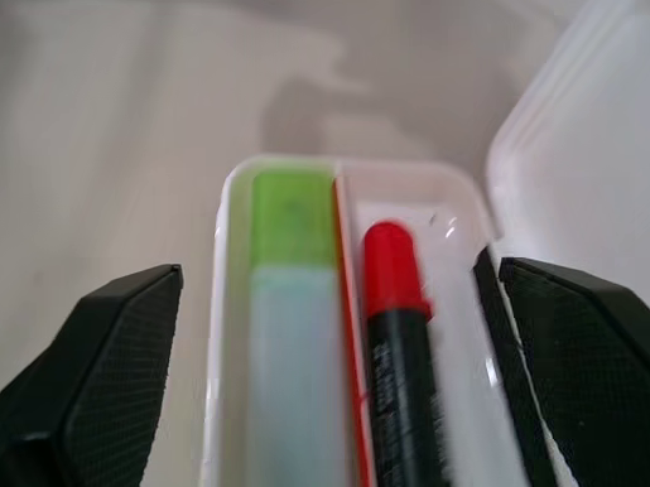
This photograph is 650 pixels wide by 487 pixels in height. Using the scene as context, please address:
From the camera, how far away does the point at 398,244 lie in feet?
0.539

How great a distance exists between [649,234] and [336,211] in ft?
0.290

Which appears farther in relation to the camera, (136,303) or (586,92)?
(586,92)

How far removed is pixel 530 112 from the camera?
0.519ft

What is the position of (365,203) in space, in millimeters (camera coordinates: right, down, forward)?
(15, -15, 183)

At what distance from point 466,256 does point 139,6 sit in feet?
0.627

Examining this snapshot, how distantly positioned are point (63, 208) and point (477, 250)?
0.484ft

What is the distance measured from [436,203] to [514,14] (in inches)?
6.29

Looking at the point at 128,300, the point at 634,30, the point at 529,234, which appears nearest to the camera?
the point at 128,300

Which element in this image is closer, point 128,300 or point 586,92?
point 128,300

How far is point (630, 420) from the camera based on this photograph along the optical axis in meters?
0.066

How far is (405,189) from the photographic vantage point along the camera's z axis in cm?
18.6

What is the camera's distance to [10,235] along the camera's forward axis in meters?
0.162

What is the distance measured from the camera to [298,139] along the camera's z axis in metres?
0.206

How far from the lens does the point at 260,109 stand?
0.211m

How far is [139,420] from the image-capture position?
75mm

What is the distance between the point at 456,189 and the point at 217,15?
0.146m

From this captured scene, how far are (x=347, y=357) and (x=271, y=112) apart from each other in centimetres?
11.3

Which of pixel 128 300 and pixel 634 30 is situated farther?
pixel 634 30

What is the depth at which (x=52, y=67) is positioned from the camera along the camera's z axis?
20.4 cm

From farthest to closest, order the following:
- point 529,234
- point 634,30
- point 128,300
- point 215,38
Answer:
point 215,38, point 529,234, point 634,30, point 128,300

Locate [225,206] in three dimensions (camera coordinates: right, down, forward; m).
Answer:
(-0.037, -0.014, 0.181)

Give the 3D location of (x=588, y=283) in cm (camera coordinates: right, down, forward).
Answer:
(4.2, 0.6, 8.0)
